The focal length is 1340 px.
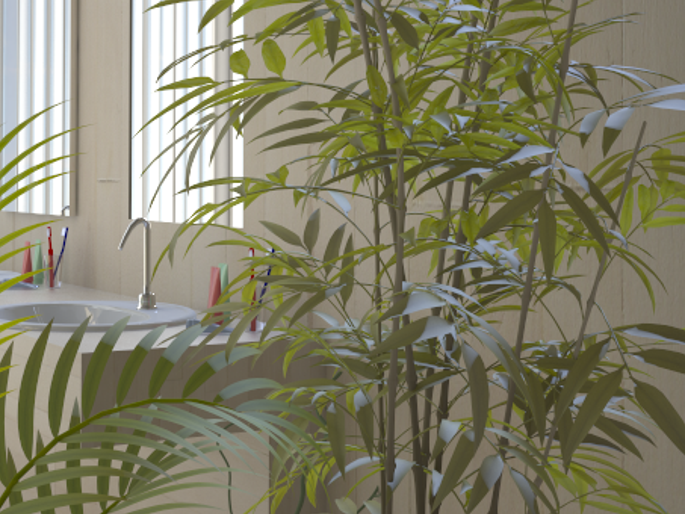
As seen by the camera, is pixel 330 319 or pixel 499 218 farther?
pixel 330 319

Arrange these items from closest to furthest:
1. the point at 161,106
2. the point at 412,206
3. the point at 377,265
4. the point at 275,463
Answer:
the point at 275,463, the point at 377,265, the point at 412,206, the point at 161,106

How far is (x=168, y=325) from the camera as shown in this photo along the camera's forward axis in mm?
2892

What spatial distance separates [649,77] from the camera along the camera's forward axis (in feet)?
6.48

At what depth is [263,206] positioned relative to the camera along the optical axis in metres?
2.96

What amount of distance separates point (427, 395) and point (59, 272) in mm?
2394

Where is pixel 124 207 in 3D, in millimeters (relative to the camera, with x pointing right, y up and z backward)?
(-592, 133, -3615)

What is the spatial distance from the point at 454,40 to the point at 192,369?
112cm

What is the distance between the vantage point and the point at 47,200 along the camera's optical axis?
4057 millimetres

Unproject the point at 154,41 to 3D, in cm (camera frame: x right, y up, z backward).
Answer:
(-49, 56, -344)

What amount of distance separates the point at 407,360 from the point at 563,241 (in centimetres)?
29

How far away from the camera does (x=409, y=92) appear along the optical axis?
4.79ft

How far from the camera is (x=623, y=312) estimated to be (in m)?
2.04

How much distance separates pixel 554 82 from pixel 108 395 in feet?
4.62

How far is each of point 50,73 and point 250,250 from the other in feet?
5.04

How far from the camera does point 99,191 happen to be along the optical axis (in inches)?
148

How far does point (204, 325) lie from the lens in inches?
55.9

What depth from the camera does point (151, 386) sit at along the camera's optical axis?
1.32 metres

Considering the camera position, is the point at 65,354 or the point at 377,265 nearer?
the point at 65,354

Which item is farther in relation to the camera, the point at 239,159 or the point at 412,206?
the point at 239,159

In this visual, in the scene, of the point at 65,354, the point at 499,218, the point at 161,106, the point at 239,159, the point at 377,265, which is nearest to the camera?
the point at 499,218

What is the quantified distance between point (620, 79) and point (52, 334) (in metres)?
1.31

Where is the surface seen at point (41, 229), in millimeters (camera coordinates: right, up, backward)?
(-947, 87, -4174)
